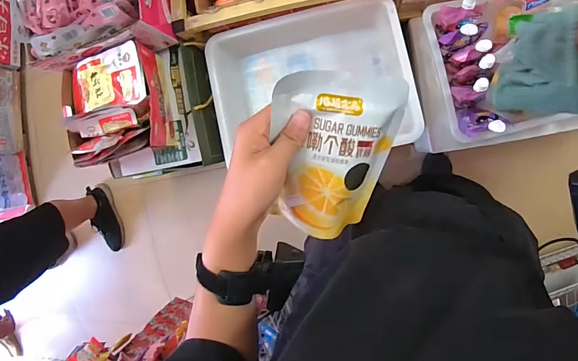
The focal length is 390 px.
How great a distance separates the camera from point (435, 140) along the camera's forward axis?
658mm

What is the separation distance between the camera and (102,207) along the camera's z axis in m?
1.412

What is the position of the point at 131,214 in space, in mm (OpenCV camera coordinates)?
(-622, 144, 1430)

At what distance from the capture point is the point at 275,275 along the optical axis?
0.363 m

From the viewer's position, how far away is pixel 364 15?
574 millimetres

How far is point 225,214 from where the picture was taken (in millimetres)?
325

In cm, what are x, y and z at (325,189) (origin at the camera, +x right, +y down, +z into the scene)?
(3.3, 0.8, 35.2)

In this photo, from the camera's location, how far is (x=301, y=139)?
0.326 metres

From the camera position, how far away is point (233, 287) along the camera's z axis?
341mm

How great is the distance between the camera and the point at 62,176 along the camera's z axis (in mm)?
1425

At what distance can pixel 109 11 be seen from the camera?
0.454m
